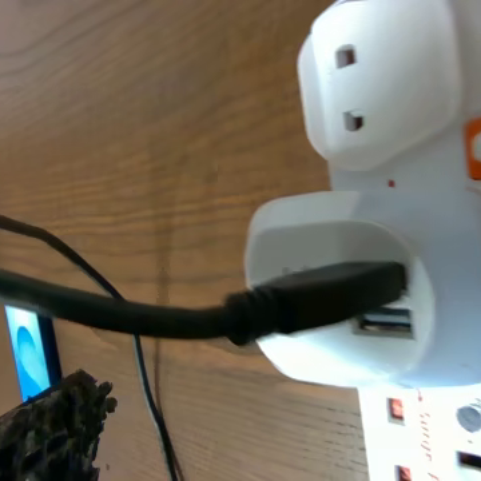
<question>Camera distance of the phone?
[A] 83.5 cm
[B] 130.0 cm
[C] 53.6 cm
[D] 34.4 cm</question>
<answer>[D]</answer>
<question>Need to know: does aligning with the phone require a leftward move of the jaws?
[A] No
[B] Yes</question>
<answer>[B]</answer>
